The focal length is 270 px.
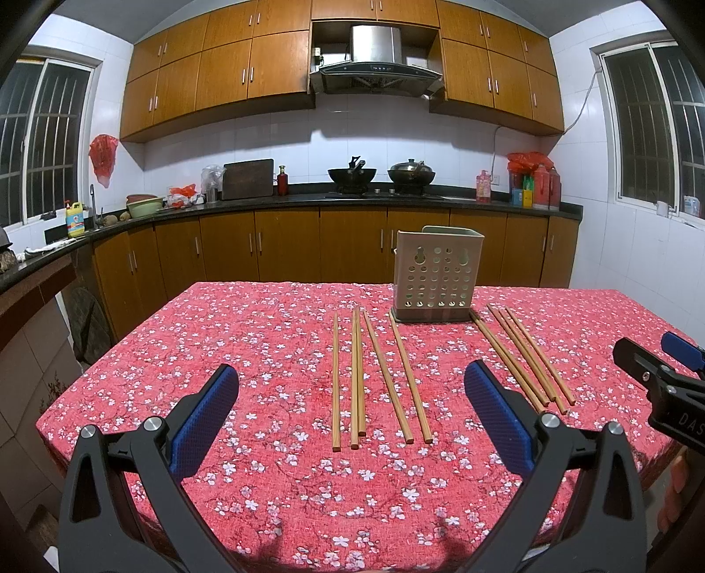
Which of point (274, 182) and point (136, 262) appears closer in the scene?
point (136, 262)

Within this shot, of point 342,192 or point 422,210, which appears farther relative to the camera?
point 342,192

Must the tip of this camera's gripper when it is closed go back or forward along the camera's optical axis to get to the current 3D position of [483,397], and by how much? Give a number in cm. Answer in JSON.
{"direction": "back", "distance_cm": 3.7}

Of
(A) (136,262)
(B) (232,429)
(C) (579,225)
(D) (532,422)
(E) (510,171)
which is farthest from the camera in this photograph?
(E) (510,171)

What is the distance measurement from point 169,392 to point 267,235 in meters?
1.334

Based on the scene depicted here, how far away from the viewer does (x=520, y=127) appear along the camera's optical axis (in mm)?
1653

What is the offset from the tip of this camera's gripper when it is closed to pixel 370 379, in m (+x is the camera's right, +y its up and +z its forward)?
(0.021, -0.069, 0.162)

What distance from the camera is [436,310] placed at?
0.412 metres

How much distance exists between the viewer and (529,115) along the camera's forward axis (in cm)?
140.4

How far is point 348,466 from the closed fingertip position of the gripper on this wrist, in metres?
0.122

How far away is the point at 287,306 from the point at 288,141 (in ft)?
5.847

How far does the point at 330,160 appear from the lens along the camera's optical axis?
73.37 inches

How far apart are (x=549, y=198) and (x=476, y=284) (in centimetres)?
99.3

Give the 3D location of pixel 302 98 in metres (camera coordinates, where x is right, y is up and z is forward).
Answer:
(-0.334, 1.255, 1.488)

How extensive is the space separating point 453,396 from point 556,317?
33.4 centimetres

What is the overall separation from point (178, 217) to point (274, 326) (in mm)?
1479

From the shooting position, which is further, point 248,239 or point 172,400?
point 248,239

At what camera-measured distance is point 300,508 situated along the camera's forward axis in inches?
5.71

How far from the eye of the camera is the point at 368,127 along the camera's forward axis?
70.35 inches

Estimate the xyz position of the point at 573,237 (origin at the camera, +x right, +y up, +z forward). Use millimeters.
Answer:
(1668, 367, 1527)

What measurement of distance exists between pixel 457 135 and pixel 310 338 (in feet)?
6.912

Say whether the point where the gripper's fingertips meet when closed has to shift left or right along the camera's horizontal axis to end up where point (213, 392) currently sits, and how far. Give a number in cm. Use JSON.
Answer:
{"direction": "left", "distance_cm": 5.2}

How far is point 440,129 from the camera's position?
179.0 cm

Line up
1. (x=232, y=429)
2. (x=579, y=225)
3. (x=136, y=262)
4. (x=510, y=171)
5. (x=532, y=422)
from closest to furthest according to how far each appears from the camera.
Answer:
(x=532, y=422) < (x=232, y=429) < (x=136, y=262) < (x=579, y=225) < (x=510, y=171)

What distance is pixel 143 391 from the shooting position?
233 mm

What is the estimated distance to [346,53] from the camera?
1.541m

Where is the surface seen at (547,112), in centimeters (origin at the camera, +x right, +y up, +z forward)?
(153.1, 136.1, 137.8)
